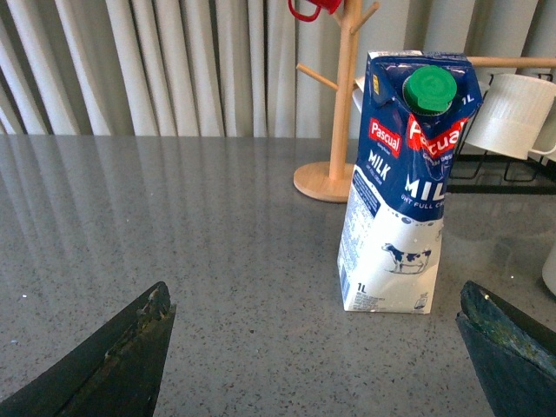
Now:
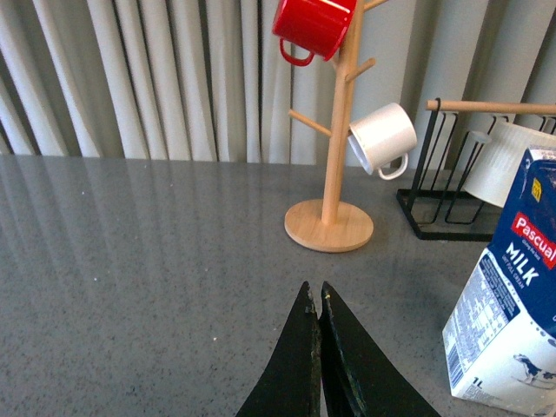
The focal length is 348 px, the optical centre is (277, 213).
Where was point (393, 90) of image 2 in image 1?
hidden
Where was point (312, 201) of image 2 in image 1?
[319, 163]
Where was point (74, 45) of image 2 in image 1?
[87, 24]
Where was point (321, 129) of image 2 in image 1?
[327, 82]
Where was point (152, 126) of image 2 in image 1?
[162, 102]
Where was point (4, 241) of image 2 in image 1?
[26, 199]
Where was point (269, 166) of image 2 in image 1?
[276, 139]
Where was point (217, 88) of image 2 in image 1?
[224, 62]
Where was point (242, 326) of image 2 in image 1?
[259, 258]
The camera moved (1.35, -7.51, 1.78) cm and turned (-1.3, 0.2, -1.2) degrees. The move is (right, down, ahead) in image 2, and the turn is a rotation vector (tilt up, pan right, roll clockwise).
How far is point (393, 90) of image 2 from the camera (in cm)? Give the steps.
Match in image 1: hidden, so can't triangulate
Depth by eye: about 61.6 cm
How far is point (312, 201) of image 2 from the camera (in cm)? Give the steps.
Match in image 1: (319, 163)
Lens distortion: small
Without the rotation = (319, 163) rotated by (1.3, -0.2, 1.2) degrees = (319, 156)
Shift in y = 156 - 201 = -45 px
Pixels from centre = 156 - 213 = -57 px
Depth = (focal length * move down - pixels from centre * move ahead) / shift = (348 * (-7.51) - (-57) * 1.78) / (-45) = (-2613.48 - (-101.46)) / (-45) = -2512.02 / (-45) = 55.8 cm
